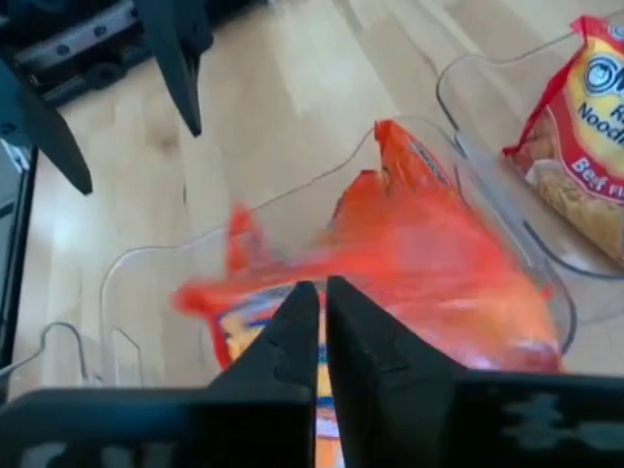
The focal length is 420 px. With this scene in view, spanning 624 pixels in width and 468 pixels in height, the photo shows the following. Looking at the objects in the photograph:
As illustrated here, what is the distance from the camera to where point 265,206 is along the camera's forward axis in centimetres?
41.4

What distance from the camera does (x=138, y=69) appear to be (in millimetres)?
621

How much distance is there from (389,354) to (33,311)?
492 mm

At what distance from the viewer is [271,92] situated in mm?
497

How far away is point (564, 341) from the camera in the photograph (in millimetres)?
285

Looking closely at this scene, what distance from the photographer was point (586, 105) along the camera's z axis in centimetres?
27.9

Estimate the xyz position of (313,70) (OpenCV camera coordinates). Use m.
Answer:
(0.001, -0.189, 0.492)

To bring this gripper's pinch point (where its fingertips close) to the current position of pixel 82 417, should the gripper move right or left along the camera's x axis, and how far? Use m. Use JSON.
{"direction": "left", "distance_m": 0.019}

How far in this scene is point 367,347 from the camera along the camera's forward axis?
0.070 metres

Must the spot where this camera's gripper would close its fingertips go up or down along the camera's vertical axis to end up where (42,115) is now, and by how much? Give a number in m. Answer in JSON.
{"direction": "up", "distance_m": 0.071}

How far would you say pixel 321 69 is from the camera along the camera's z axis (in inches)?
19.28

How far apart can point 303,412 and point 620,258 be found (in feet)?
1.074

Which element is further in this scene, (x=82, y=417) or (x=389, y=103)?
(x=389, y=103)

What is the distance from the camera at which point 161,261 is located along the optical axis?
0.417 meters

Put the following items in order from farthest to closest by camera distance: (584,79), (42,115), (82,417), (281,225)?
(281,225), (584,79), (42,115), (82,417)

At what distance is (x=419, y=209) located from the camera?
0.804 ft

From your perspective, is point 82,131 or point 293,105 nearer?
point 293,105

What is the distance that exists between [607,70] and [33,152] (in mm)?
683

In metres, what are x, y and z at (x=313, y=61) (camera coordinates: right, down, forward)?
(0.001, -0.203, 0.500)

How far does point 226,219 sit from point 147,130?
0.212 meters

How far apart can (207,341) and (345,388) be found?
299 millimetres

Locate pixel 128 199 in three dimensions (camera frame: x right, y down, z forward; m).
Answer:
(-0.218, -0.041, 0.481)

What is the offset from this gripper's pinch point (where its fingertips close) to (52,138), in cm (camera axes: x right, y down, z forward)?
(-11.1, -6.0, 6.1)

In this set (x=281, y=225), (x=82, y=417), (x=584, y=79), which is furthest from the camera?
(x=281, y=225)

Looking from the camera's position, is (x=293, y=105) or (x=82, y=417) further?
(x=293, y=105)

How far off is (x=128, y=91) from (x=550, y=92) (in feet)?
1.755

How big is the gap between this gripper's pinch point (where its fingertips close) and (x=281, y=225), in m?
0.289
